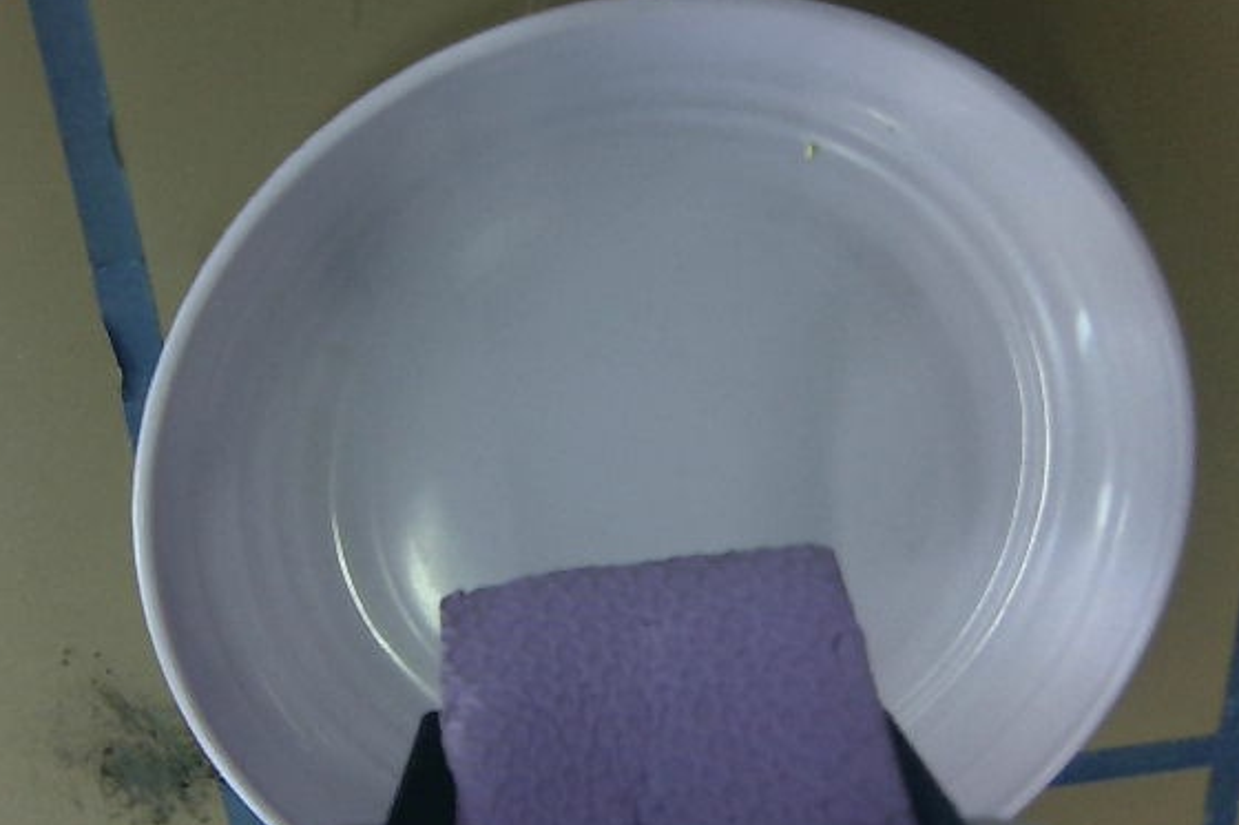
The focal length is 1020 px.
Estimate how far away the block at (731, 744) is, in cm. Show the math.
Actual size ~ 5.4 cm
Opposite edges: (447, 767), (891, 732)
Size in pixels = sqrt((891 - 447)**2 + (767 - 732)**2) = 445 px
Distance = focal length * actual size / size in pixels = 1020 * 5.4 / 445 = 12.4 cm
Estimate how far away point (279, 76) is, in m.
0.18
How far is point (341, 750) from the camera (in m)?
0.21
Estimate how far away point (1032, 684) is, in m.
0.22
